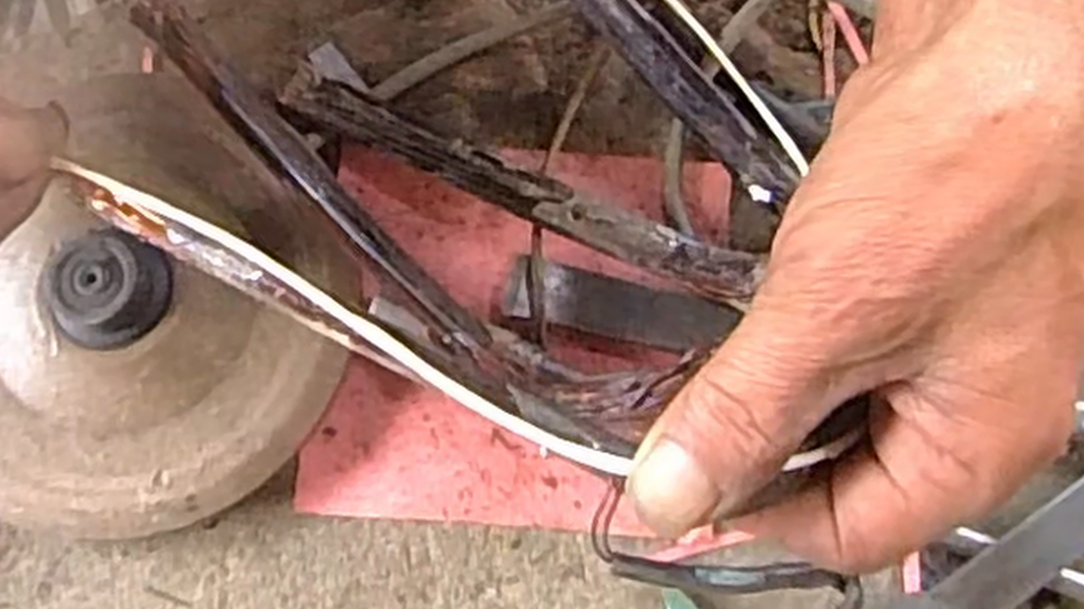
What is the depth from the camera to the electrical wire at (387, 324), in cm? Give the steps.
Edges: (56, 166), (855, 441)
Physical size across the line of sight ≈ 20.0 cm
Apparent size = √((855 − 56)² + (441 − 166)²) = 845 px
Focal length ≈ 1090 px
Distance from the camera = focal length × physical size ÷ apparent size = 1090 × 20.0 ÷ 845 = 25.8 cm
